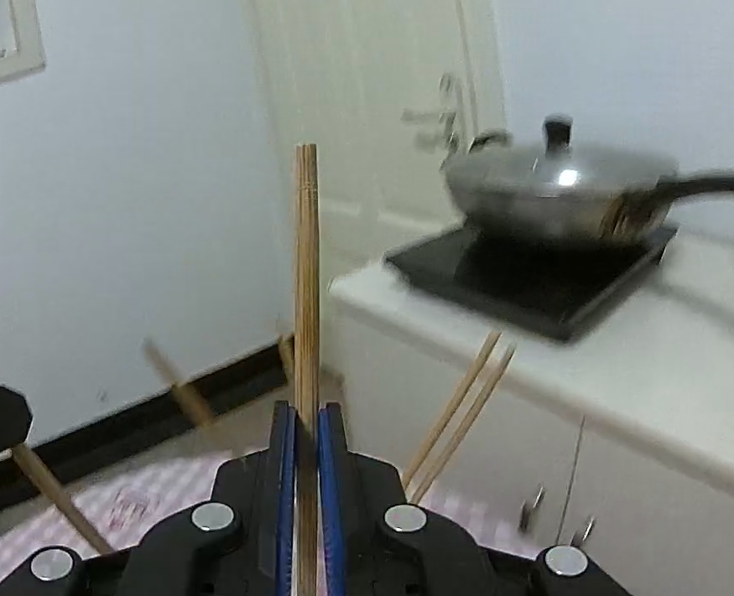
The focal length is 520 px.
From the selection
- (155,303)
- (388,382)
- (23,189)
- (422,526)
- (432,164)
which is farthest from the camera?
(155,303)

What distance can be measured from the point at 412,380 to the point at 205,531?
1.842ft

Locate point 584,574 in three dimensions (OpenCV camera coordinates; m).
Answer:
(0.034, 0.042, 0.066)

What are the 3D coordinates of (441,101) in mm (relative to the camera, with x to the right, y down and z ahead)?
(167, -415, 1049)

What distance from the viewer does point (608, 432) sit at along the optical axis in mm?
410

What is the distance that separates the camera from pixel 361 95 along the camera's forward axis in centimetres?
124.3

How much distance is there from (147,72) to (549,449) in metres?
1.510

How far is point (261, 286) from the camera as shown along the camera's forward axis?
6.050 feet

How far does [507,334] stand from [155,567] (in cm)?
51.2

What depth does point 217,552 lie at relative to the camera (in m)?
0.071

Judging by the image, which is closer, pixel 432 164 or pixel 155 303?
pixel 432 164

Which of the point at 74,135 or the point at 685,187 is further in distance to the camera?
the point at 74,135

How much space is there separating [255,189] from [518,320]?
1.374 meters

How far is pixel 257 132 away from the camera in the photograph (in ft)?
5.478

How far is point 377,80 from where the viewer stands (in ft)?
3.871

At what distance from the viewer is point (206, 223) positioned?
165.6cm

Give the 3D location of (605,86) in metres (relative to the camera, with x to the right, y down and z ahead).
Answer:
(0.405, -0.343, 0.749)

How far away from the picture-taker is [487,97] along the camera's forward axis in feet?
3.110

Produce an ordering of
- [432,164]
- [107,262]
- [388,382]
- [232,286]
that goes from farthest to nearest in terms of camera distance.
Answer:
1. [232,286]
2. [107,262]
3. [432,164]
4. [388,382]

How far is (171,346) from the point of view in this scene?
1.692 meters

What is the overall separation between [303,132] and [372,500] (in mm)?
1532

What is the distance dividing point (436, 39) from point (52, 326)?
4.482 feet

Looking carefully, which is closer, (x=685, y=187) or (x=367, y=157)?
(x=685, y=187)
